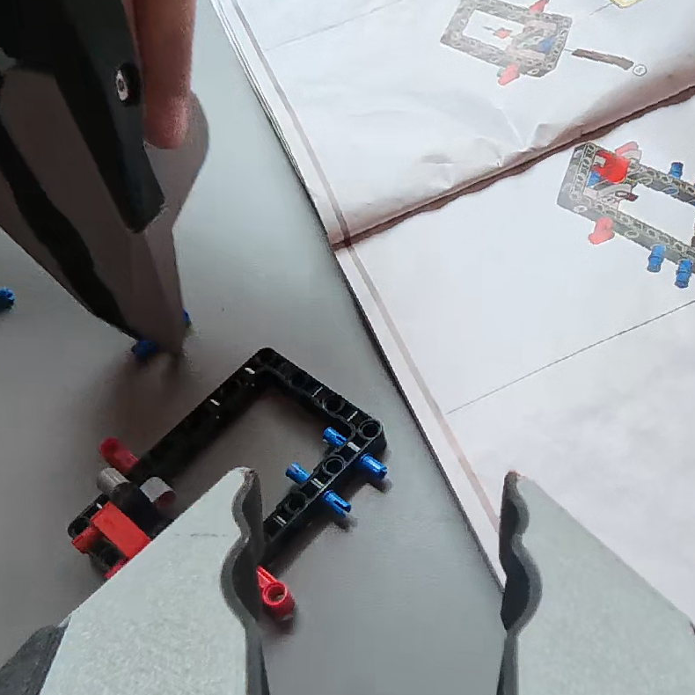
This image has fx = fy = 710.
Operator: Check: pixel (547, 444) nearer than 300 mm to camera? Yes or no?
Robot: yes
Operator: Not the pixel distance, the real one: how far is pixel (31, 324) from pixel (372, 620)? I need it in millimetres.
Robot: about 185 mm
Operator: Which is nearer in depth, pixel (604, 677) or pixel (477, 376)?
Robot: pixel (604, 677)
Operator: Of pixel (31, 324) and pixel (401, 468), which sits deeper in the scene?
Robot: pixel (31, 324)
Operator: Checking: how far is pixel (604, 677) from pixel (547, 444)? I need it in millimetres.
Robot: about 129 mm
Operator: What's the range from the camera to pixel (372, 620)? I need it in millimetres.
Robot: about 183 mm
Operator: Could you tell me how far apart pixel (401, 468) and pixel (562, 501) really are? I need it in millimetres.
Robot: about 49 mm
